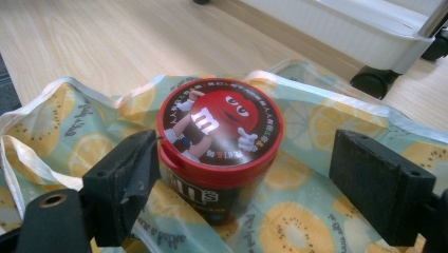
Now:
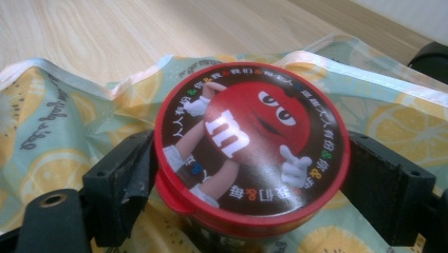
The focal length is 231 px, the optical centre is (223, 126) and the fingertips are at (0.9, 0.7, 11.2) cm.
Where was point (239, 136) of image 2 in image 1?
[212, 122]
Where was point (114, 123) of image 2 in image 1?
[119, 126]
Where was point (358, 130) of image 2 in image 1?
[303, 126]
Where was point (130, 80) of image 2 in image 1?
[131, 94]
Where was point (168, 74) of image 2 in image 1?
[161, 88]
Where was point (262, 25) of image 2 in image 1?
[237, 51]
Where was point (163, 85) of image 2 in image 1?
[157, 97]
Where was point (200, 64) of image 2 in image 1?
[186, 81]
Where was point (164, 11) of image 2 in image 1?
[155, 38]
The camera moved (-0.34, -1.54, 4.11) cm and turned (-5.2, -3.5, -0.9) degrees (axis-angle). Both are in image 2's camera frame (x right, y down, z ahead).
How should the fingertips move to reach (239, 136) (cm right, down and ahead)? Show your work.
In image 1: (212, 122)
Lens distortion: small
Corrected for the turn = (212, 122) rotated by (5.2, 3.5, 0.9) degrees = (226, 101)
Parallax in y = 101 - 136 = -35 px
Pixels from centre = 101 - 126 = -25 px
Depth = (focal length × move down - pixels from centre × move ahead) / parallax = (231 × (-1.54) - (-25) × 4.11) / (-35) = (-355.74 - (-102.75)) / (-35) = -252.99 / (-35) = 7.2 cm
Right of the camera = (x - centre x) × depth / focal length = (239 - 223) × 7.2 / 231 = 0.5 cm
Down from the camera = (y - centre y) × depth / focal length = (136 - 126) × 7.2 / 231 = 0.3 cm
From the fingertips = (right, down, depth) - fingertips = (0.5, 0.3, 7.2) - (0.9, 0.7, 11.2) = (-0.4, -0.4, -4.0) cm
Is that point where the fingertips would close? maybe
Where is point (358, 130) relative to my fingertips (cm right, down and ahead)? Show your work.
In image 1: (303, 126)
Lens distortion: small
Corrected for the turn = (303, 126) rotated by (5.2, 3.5, 0.9) degrees = (320, 106)
Parallax in x = 320 - 358 = -38 px
Pixels from centre = 320 - 223 = 97 px
Depth = (focal length × move right - pixels from centre × move ahead) / parallax = (231 × (-0.34) - 97 × 4.11) / (-38) = (-78.54 - 398.67) / (-38) = -477.21 / (-38) = 12.6 cm
Right of the camera = (x - centre x) × depth / focal length = (358 - 223) × 12.6 / 231 = 7.4 cm
Down from the camera = (y - centre y) × depth / focal length = (130 - 126) × 12.6 / 231 = 0.2 cm
From the fingertips = (right, down, depth) - fingertips = (7.4, 0.2, 12.6) - (0.9, 0.7, 11.2) = (6.5, -0.5, 1.4) cm
Is that point where the fingertips would close? no
